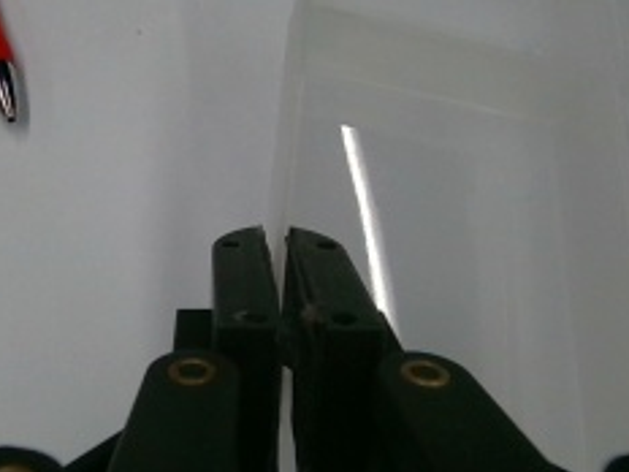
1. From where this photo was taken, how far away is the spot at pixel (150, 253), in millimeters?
Looks like 141 millimeters.
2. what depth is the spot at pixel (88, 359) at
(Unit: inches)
Around 5.0 inches.
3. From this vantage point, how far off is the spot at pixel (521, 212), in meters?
0.182 meters.
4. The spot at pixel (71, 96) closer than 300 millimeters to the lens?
yes
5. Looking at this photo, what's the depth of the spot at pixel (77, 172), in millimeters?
144 millimeters, roughly.
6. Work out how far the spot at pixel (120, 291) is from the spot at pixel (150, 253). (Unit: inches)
Approximately 0.5 inches.
